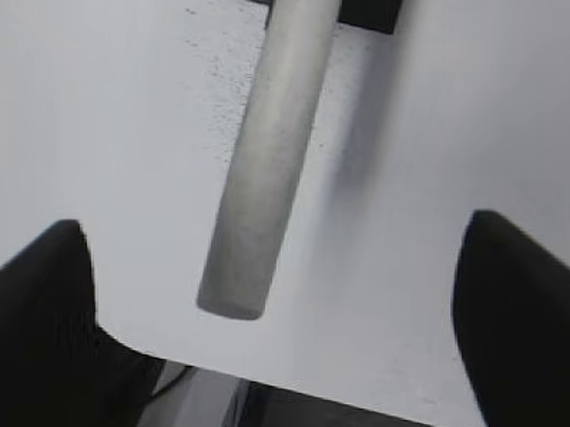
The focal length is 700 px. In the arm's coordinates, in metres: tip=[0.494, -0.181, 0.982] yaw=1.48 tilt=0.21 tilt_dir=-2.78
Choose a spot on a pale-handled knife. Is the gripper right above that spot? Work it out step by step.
Pale-handled knife: at (277, 94)
Going straight down, the gripper lands at: (293, 171)
Error right in the picture ≈ -0.004 m
Error up in the picture ≈ 0.020 m
Picture right, in the arm's axes = (cos(yaw), sin(yaw)) = (cos(1.48), sin(1.48)) = (0.091, 0.996)
Picture up, in the arm's axes = (-sin(yaw), cos(yaw)) = (-0.996, 0.091)
Move = error right * picture right + error up * picture up = -0.004 * (0.091, 0.996) + 0.020 * (-0.996, 0.091) = (-0.020, -0.002) m
Goal = tip + move = (0.494, -0.181) + (-0.020, -0.002) = (0.474, -0.183) m
Distance to move = sqrt((-0.020)^2 + (-0.002)^2) = 0.02010 m
Lined up (within 0.02 m)? 0.02010 >= 0.02, so no
